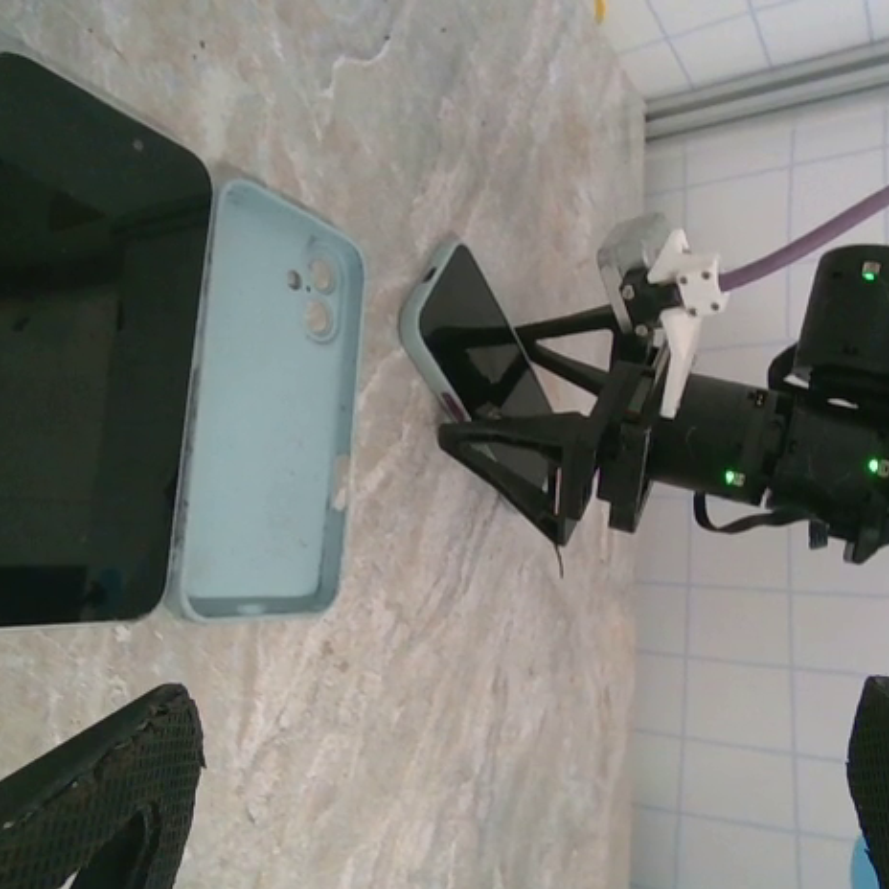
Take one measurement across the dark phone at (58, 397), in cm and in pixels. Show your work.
Physical size ≈ 14.4 cm
Opposite edges: (26, 623), (101, 101)
Size in the image = √((101 - 26)² + (623 - 101)²) = 527 px
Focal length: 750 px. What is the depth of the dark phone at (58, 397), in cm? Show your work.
Depth = focal length · physical size / size in the image = 750 · 14.4 / 527 = 20.5 cm
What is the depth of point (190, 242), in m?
0.23
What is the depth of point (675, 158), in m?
0.73
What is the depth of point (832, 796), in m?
0.61
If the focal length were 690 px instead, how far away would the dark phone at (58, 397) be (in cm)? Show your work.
Depth = focal length · physical size / size in the image = 690 · 14.4 / 527 = 18.9 cm
